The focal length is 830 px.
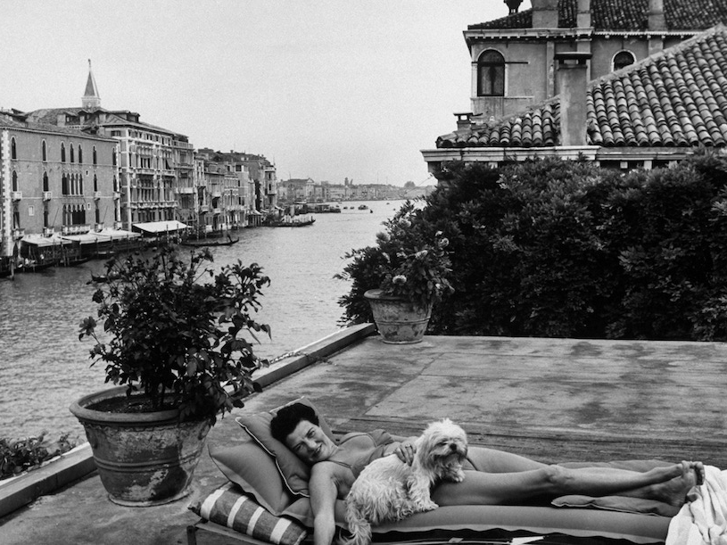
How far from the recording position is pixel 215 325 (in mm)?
5344

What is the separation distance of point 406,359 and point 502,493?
19.4ft

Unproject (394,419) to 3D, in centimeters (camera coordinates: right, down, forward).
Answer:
(27, 126, 707)

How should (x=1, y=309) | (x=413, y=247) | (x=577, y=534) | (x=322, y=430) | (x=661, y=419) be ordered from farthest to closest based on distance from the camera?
1. (x=1, y=309)
2. (x=413, y=247)
3. (x=661, y=419)
4. (x=322, y=430)
5. (x=577, y=534)

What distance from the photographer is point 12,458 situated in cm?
576

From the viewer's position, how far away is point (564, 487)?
4.02 metres

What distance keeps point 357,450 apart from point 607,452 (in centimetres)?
223

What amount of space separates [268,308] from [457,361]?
42.4 meters

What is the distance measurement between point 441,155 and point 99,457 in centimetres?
1199

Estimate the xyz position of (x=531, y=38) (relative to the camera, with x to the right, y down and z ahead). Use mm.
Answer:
(6449, -8986, 31668)

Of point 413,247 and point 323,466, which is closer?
point 323,466

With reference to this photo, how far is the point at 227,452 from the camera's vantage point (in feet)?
15.0

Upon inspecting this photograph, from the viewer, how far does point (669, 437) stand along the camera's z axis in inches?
249

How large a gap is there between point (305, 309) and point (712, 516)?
155ft

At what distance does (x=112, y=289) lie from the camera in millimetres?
5197

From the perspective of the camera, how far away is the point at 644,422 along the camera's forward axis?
6.84 metres

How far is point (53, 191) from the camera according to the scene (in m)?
76.5

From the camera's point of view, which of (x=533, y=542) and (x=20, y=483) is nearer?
(x=533, y=542)

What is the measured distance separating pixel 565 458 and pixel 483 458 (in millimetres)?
1613

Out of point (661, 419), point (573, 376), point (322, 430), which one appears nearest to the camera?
point (322, 430)

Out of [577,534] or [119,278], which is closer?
[577,534]

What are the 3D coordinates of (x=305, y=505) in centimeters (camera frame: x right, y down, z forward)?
(-30, 122, 434)

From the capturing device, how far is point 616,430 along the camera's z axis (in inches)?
260
